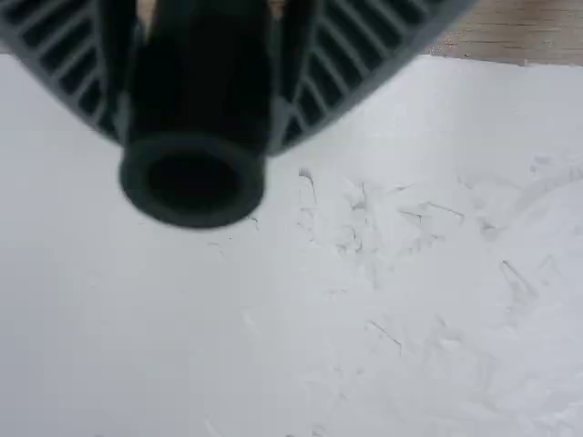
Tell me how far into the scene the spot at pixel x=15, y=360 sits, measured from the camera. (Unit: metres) 0.275 m
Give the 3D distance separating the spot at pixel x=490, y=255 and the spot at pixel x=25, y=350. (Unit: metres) 0.302 m
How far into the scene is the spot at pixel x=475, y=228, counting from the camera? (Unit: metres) 0.246 m
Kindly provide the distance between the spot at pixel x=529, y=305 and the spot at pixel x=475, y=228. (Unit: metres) 0.058 m
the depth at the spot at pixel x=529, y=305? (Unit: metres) 0.251 m
